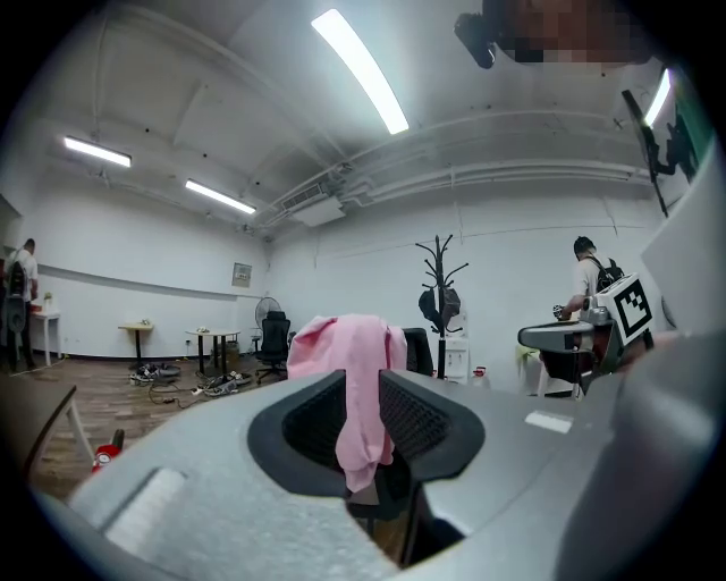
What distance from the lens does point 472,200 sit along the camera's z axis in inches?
82.47

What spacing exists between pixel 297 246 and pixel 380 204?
7.226 ft

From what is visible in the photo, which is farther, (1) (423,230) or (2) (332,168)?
(1) (423,230)

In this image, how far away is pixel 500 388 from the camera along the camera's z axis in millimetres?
1608

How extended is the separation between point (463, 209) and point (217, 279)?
5084mm

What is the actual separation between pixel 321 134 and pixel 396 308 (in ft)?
9.192

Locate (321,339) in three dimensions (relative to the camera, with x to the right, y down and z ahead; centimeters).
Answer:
(-8.0, 10.3, 32.5)

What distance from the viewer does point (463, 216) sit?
2.150 meters

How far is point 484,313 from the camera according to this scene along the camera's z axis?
1876 mm

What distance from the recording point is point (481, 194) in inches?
79.73

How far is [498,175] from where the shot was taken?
60.62 inches

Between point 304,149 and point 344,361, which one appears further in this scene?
point 304,149

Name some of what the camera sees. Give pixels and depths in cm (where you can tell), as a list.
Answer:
- person [589, 279]
- pink garment [347, 352]: 28.8 cm

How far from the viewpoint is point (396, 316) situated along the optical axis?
2.472 meters

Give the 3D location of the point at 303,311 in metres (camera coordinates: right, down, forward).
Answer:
(-1.241, 0.505, 3.496)

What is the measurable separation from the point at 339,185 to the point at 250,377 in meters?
3.532

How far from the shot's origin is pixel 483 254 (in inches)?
77.47
